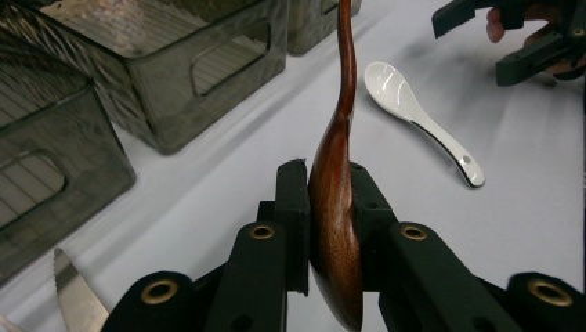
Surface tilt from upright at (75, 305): 83 degrees
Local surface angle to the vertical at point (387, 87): 74 degrees
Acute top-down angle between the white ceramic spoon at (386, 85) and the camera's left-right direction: 65 degrees
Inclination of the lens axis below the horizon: 51 degrees
